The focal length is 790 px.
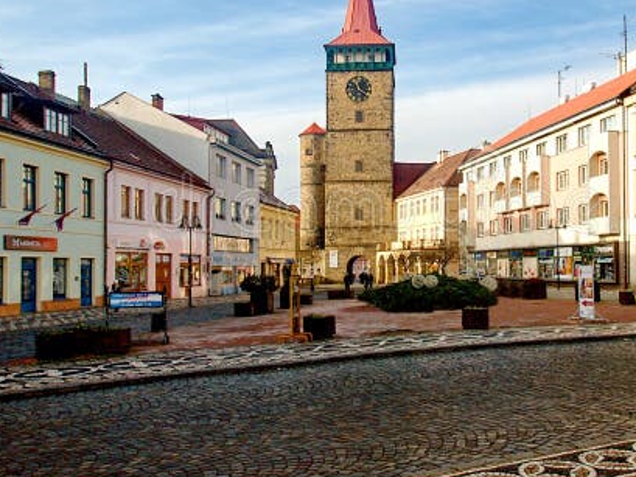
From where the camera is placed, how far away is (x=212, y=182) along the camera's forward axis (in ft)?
163

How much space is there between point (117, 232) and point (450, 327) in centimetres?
2162

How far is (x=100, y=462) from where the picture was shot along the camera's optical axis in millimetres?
7327

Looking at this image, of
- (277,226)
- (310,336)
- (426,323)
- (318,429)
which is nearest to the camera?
(318,429)

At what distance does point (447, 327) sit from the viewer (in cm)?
2068

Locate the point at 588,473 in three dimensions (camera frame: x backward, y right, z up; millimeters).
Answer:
(-6155, 2125, -1839)

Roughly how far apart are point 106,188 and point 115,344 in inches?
862

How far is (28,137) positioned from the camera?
30.4 metres

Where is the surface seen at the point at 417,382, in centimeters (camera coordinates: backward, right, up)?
(-1144, 145, -208)

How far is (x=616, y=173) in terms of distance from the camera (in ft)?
150

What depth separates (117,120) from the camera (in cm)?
4829

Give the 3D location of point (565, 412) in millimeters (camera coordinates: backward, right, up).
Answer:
(-8723, 2757, -1938)

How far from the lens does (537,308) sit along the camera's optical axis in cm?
2745

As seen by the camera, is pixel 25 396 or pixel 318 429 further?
pixel 25 396

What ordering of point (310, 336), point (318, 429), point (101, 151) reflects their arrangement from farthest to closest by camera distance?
1. point (101, 151)
2. point (310, 336)
3. point (318, 429)

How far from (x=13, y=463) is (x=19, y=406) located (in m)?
3.50

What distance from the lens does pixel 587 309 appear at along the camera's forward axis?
67.8 feet

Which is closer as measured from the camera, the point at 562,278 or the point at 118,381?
the point at 118,381

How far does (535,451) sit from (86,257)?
3085 centimetres

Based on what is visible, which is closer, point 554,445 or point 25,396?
point 554,445

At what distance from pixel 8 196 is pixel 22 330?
818cm

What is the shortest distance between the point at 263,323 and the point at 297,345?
6840 millimetres

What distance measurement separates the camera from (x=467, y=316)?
19646 mm
